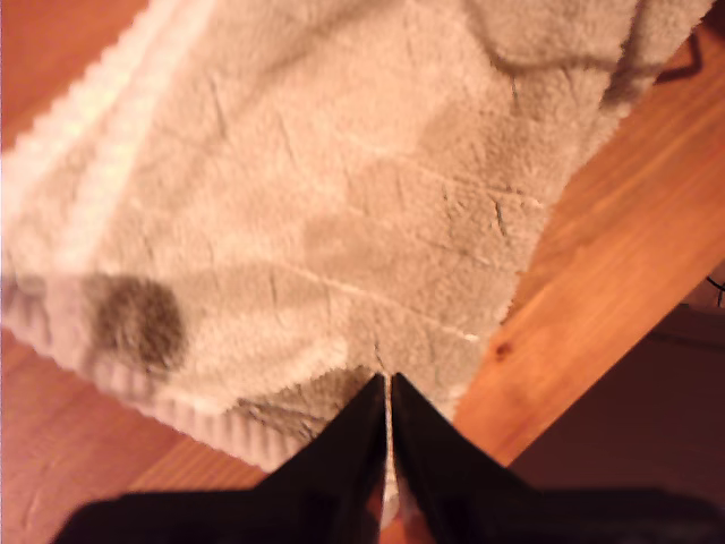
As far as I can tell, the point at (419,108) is 155 mm from the camera.
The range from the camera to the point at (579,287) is 181 mm.
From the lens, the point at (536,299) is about 178 mm away.
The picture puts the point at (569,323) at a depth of 182 mm.
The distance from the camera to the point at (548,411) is 185 mm.
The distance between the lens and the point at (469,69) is 156 mm.
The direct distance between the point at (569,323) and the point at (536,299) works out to 16 mm.
